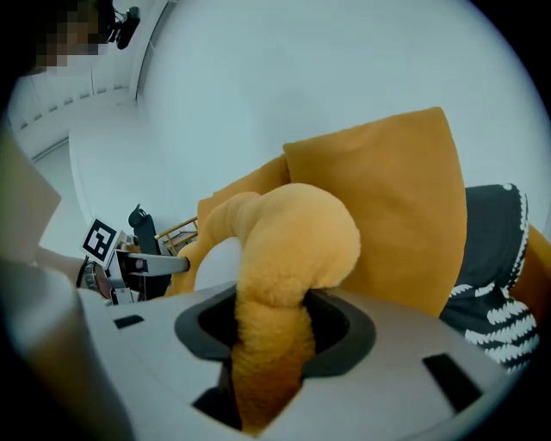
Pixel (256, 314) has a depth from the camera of 0.076m.
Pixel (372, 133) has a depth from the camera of 0.184m.
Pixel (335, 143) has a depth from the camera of 0.224m.
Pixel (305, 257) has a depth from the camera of 0.084m.
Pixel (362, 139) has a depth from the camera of 0.192m.
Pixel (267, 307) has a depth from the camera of 0.078m.
